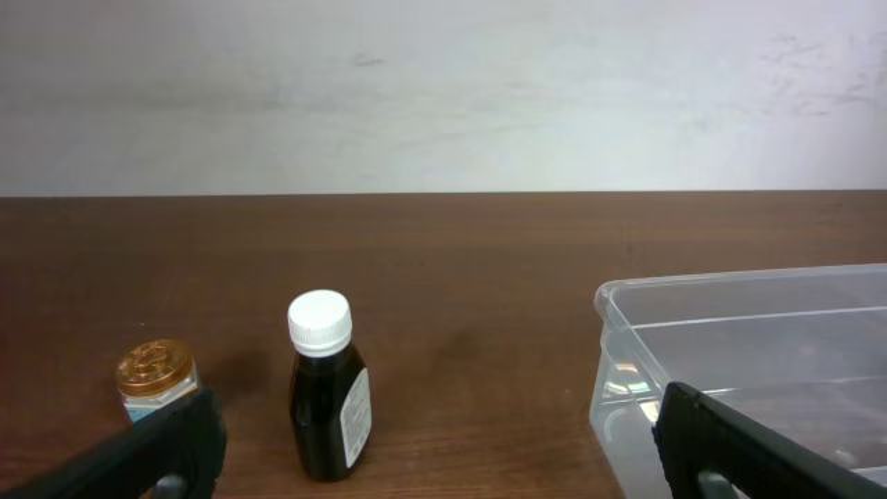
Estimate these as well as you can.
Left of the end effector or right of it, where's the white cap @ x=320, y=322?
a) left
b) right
a

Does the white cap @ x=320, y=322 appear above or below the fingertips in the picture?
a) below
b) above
b

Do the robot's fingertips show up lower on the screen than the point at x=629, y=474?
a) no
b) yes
a

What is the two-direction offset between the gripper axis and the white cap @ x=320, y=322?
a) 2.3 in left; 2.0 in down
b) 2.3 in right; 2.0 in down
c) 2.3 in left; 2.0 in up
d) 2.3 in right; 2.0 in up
a

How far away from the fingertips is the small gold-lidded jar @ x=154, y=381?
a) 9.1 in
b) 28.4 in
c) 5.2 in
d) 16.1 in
a

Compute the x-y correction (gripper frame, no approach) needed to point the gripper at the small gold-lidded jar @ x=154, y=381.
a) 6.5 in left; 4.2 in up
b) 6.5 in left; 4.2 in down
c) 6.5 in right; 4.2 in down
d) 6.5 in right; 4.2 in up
b

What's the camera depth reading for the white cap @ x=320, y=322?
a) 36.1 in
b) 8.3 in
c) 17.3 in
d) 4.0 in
b

